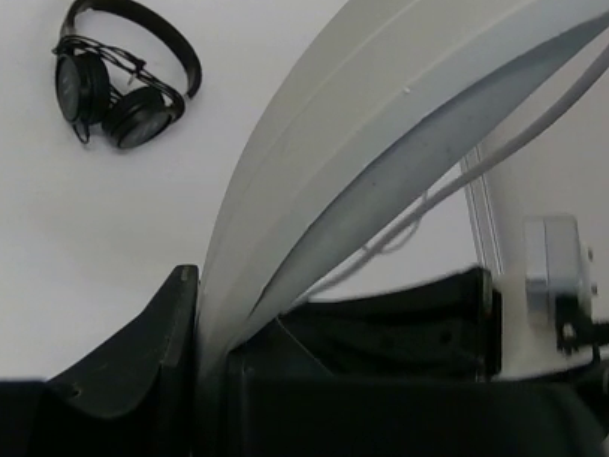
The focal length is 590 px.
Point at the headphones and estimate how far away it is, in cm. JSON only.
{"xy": [138, 116], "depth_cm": 55.7}
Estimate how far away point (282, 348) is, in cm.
9.1
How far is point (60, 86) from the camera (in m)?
0.567
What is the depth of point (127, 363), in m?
0.084
